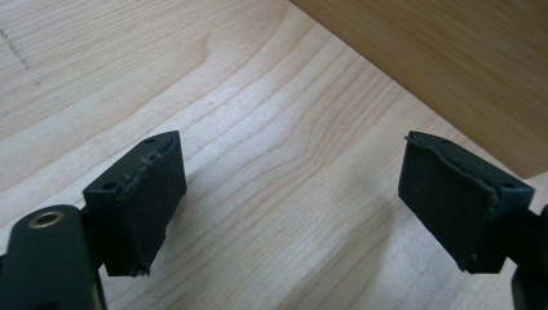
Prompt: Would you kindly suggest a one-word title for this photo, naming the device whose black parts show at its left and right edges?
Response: Gripper

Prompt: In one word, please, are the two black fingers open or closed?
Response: Open

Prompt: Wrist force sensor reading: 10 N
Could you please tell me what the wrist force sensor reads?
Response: It reads 10 N.

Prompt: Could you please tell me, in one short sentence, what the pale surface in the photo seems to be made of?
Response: It seems to be made of wood or a wood-look laminate.

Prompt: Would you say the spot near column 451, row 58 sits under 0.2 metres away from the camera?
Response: yes

